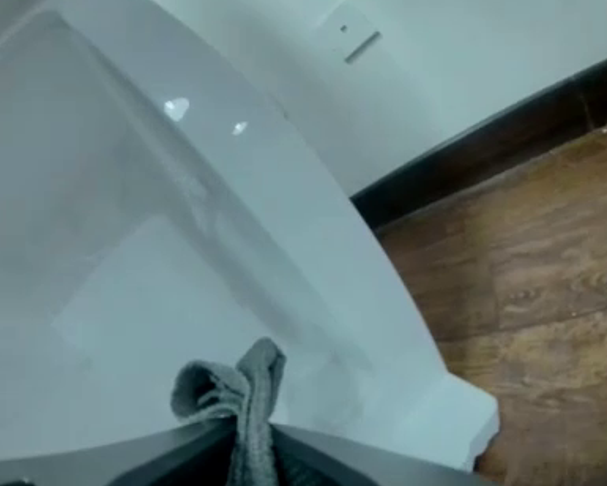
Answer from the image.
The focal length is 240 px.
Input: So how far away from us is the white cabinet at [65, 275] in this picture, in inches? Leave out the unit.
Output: 7.2
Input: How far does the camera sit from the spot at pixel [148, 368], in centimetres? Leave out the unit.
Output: 19.6
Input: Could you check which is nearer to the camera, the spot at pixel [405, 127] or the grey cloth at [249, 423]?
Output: grey cloth at [249, 423]
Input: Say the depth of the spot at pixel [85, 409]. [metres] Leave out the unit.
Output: 0.156
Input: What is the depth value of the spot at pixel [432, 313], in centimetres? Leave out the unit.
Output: 26.7
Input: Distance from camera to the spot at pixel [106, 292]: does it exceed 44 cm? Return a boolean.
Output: false
